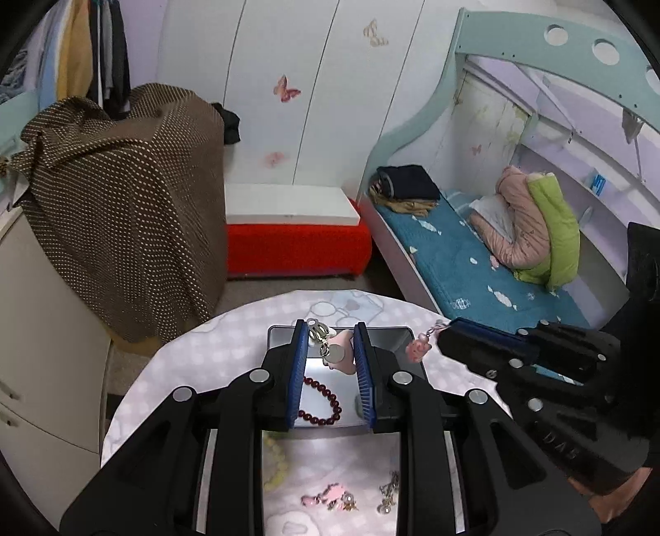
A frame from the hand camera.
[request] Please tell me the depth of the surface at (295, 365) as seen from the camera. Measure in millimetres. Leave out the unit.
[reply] 89
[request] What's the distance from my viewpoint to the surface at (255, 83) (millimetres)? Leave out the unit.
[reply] 864
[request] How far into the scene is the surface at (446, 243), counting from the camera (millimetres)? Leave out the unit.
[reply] 1092
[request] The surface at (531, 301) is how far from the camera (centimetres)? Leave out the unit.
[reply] 93.3
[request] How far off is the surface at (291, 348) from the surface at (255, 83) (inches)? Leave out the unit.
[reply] 46.1
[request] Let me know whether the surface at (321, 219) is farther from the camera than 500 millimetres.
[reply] Yep
